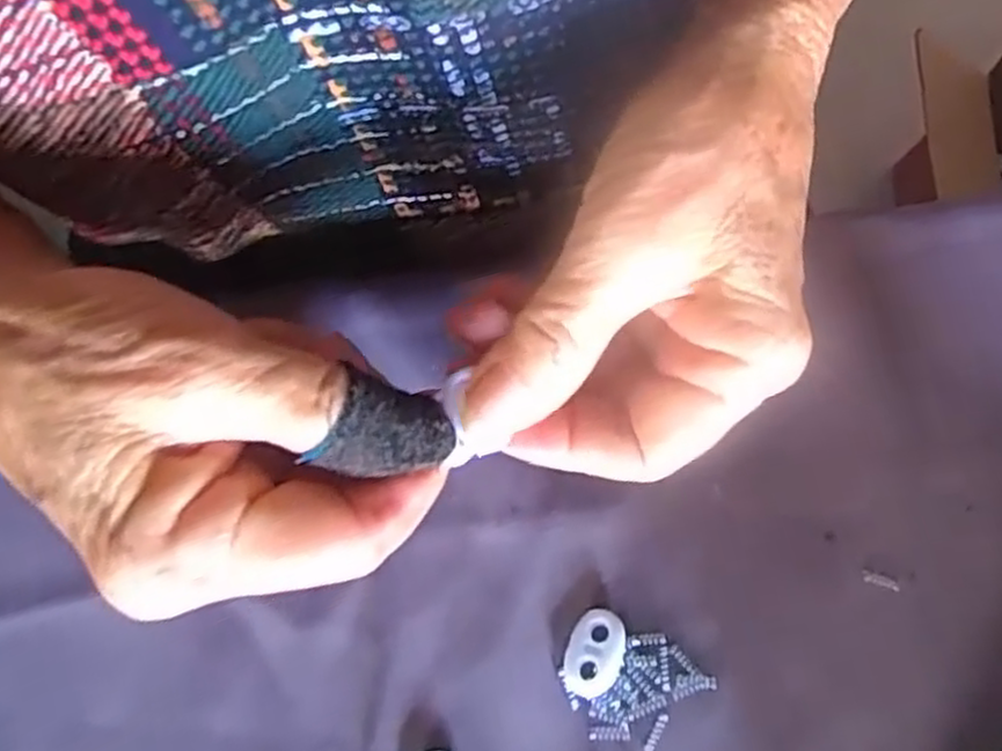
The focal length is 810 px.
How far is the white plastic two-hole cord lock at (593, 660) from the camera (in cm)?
22.9
